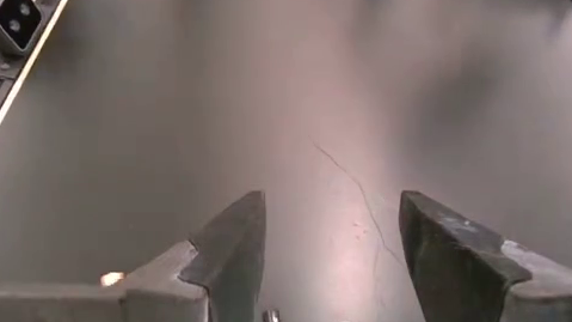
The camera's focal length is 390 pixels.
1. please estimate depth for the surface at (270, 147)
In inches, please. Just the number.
13.0
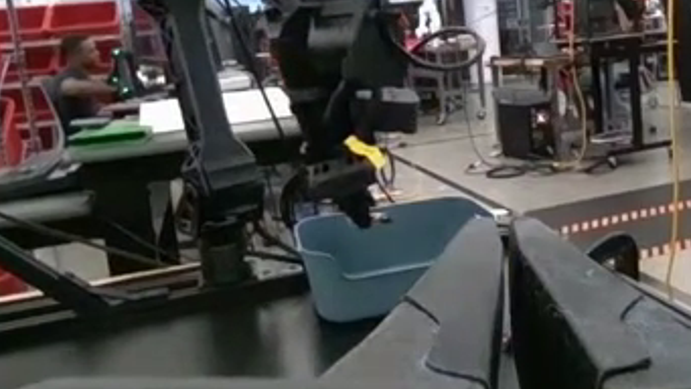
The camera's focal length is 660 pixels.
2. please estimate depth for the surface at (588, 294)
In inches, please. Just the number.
2.9
